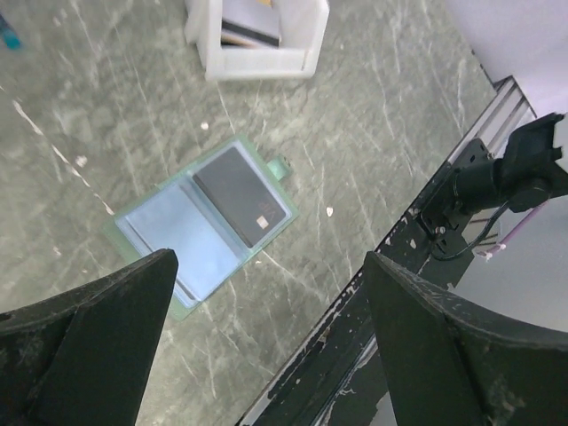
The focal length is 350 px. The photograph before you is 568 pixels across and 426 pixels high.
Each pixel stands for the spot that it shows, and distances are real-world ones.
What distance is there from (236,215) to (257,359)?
0.445 ft

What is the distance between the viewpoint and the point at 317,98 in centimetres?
40.6

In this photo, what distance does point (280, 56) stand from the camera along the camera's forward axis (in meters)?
0.340

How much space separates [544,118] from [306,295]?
0.319 m

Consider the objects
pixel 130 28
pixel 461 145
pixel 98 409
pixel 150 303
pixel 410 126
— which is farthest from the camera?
pixel 461 145

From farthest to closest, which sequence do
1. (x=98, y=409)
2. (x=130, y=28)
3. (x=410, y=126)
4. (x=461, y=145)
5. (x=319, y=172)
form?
1. (x=461, y=145)
2. (x=410, y=126)
3. (x=319, y=172)
4. (x=130, y=28)
5. (x=98, y=409)

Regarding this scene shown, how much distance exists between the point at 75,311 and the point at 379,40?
0.507m

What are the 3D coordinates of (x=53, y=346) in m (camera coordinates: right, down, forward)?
(-0.050, 0.028, 0.074)

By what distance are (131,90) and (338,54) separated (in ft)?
0.844

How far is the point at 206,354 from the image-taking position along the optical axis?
30.1cm

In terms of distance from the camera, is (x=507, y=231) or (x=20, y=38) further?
(x=507, y=231)

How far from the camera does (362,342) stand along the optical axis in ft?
1.237

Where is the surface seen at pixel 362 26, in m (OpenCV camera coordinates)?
(0.107, -0.255, 0.464)

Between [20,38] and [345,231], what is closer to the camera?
[20,38]

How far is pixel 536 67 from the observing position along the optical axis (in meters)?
0.590

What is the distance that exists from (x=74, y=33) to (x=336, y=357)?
1.274ft

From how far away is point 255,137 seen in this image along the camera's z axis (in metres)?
0.359

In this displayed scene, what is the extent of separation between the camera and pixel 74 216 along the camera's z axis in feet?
0.894

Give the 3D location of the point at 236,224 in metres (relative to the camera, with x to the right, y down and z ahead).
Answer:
(-0.043, 0.008, 0.323)

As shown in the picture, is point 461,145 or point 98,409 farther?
point 461,145

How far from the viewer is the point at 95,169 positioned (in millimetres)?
285

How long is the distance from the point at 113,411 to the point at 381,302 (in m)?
0.095

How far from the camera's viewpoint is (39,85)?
0.276 metres
